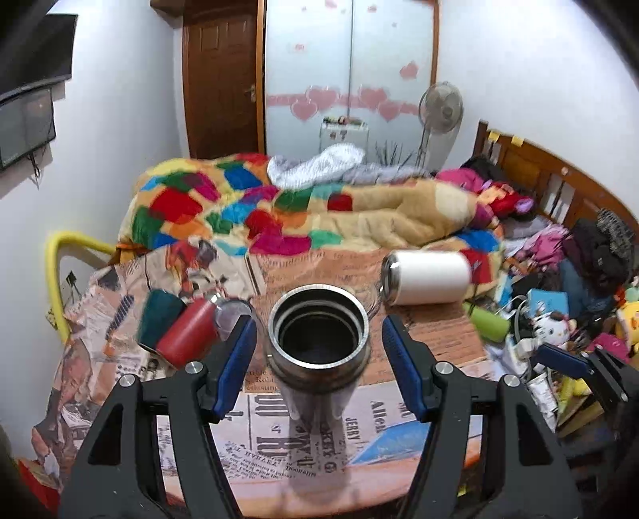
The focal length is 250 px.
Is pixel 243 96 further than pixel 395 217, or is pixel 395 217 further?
pixel 243 96

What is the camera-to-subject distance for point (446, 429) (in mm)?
46

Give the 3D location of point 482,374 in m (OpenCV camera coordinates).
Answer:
(0.242, 0.174, 0.275)

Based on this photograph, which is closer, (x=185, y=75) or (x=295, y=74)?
(x=295, y=74)

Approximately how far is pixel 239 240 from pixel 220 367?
0.64 metres

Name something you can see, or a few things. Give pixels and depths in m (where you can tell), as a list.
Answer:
- white cup (425, 278): 0.332 m
- newspaper-covered table (435, 339): 0.328 m
- dark green cup (159, 317): 0.281 m
- steel cup (318, 343)
- red cup (187, 329): 0.279 m
- patchwork blanket (279, 208): 0.777 m

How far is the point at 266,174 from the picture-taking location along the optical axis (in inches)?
38.39

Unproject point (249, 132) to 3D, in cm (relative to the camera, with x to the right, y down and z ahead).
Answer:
(-75.9, -135.8, 235.3)

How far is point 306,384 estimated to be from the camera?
11.1 cm

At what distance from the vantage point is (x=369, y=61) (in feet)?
5.02

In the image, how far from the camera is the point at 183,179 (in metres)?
0.73

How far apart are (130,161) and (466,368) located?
7.042ft

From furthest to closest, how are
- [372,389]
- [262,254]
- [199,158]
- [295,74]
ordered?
[199,158] > [295,74] > [262,254] > [372,389]

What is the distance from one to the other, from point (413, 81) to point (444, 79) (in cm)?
28.7

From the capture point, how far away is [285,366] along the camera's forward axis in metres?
0.11

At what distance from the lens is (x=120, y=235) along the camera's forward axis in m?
0.65

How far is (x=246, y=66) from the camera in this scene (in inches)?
73.72

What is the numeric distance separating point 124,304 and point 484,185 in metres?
1.53
